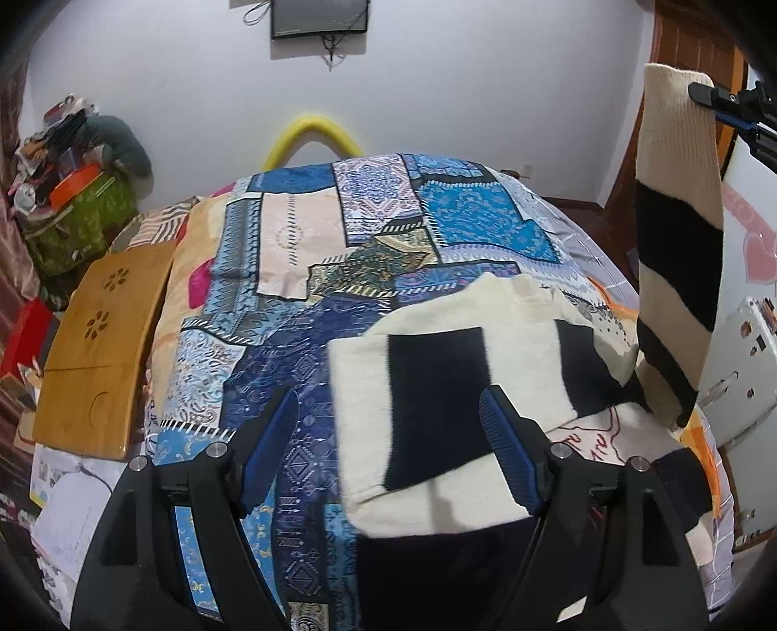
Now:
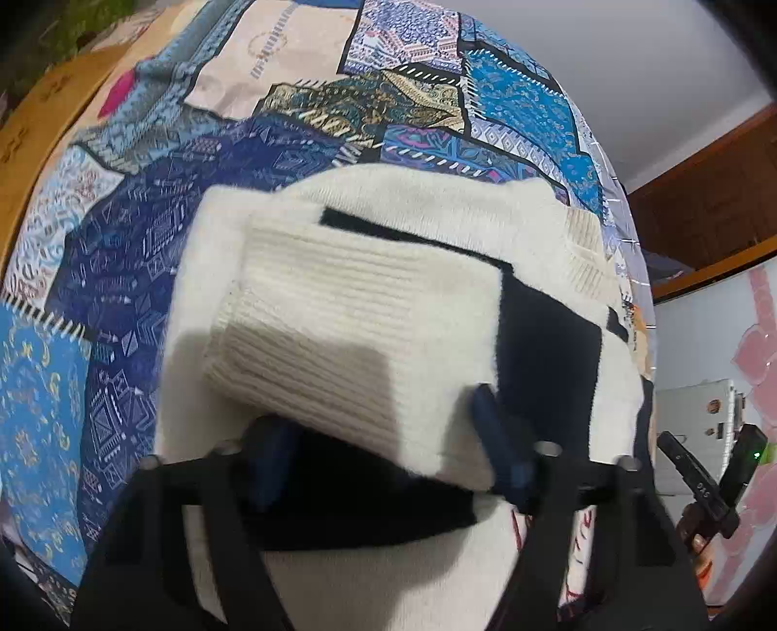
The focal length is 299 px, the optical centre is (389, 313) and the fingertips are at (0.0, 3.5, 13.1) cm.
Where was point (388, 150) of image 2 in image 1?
[401, 294]
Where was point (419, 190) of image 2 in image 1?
[424, 312]
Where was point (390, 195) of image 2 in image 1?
[412, 320]
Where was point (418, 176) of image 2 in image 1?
[421, 306]
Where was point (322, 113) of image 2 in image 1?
[358, 285]
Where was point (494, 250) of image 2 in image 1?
[470, 325]
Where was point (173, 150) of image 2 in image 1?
[279, 326]
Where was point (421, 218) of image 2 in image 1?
[430, 325]
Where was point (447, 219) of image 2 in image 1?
[442, 321]
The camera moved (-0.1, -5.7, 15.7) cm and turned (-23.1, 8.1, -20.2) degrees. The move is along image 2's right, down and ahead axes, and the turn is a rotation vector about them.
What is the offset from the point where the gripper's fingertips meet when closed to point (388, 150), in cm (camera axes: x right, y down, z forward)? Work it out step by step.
Same point in image 1: (401, 294)
Lens distortion: too large to triangulate
Depth ≈ 19.8 cm
Right of the camera ≈ -0.1 cm
Down from the camera ≈ -12.0 cm
Offset = (right, down, depth) − fingertips = (-0.1, -12.0, 19.8) − (0.0, 3.5, 13.1) = (-0.1, -15.5, 6.7) cm
Would closing now pinch that exact spot? no
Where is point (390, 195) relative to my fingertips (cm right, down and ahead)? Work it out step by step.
Same point in image 1: (412, 320)
Lens distortion: small
With the camera's turn undone = (412, 320) rotated by (23.1, -8.1, 20.2) degrees = (388, 197)
Shift in x = 388 − 390 = -2 px, too small to triangulate
Depth ≈ 13.9 cm
Right of the camera ≈ 0.0 cm
Down from the camera ≈ -5.8 cm
Offset = (right, down, depth) − fingertips = (0.0, -5.8, 13.9) − (0.0, 3.5, 13.1) = (0.0, -9.3, 0.8) cm
Would closing now pinch that exact spot? no
